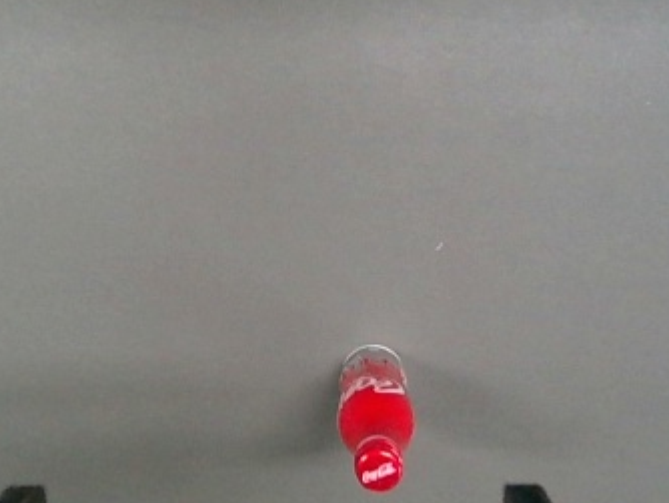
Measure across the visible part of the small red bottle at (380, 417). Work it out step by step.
Actual size: about 5.2 cm
Edges: (339, 417), (413, 417)
Apparent size = 413 - 339 = 74 px
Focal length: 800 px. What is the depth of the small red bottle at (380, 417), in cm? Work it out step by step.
Depth = focal length * actual size / apparent size = 800 * 5.2 / 74 = 56.2 cm
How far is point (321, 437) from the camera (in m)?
0.653
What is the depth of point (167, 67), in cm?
61.2
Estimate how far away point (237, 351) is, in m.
0.639
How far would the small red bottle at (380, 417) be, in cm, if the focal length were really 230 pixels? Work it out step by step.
Depth = focal length * actual size / apparent size = 230 * 5.2 / 74 = 16.2 cm
